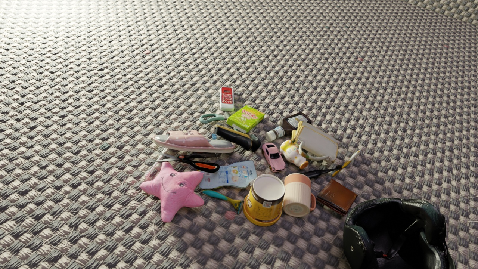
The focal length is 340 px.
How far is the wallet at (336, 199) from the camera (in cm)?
108.4
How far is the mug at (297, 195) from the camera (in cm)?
104.6
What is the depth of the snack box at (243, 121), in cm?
127.3
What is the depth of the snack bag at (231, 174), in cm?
108.5
